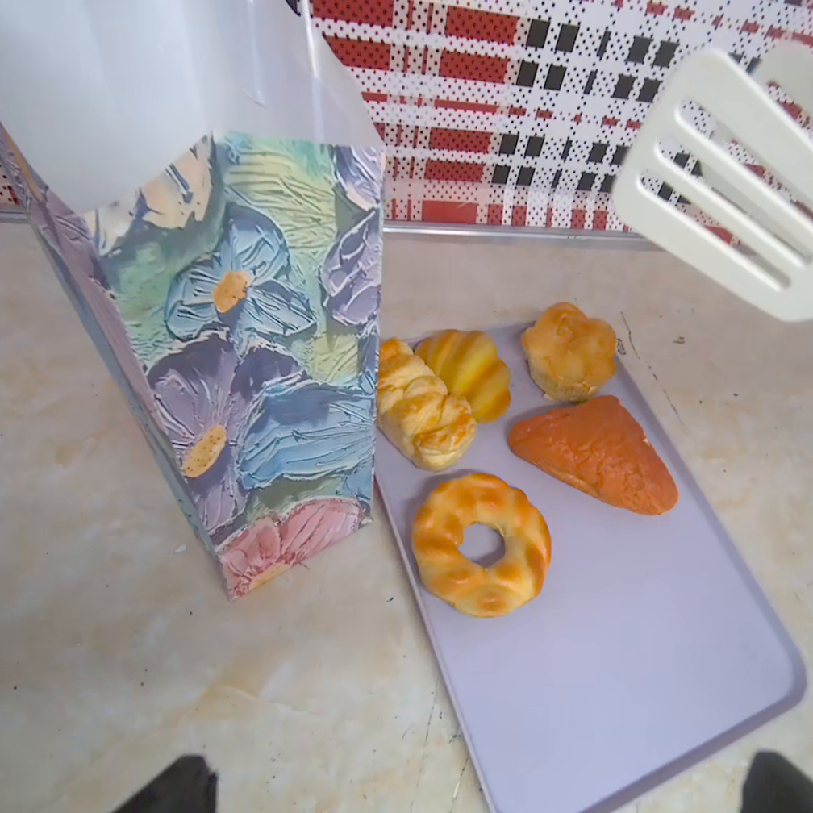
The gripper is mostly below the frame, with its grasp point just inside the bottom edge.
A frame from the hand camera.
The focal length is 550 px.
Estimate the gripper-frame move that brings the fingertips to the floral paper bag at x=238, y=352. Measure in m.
Left by 0.093 m, up by 0.032 m, forward by 0.154 m.
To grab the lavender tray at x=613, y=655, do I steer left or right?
Right.
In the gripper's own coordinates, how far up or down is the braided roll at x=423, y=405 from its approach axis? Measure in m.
Down by 0.053 m.
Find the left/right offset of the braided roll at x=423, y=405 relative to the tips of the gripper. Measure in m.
Left by 0.037 m.
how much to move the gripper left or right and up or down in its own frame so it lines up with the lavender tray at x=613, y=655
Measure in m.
Right by 0.102 m, down by 0.199 m.
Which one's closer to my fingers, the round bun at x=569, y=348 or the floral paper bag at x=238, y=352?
The floral paper bag.
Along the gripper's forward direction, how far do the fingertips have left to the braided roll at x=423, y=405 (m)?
About 0.337 m.
